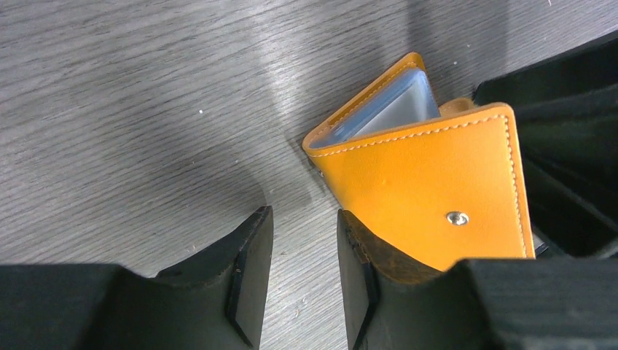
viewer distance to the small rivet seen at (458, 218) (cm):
13
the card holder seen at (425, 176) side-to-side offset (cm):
right by 5
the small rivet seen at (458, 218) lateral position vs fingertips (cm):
right by 7
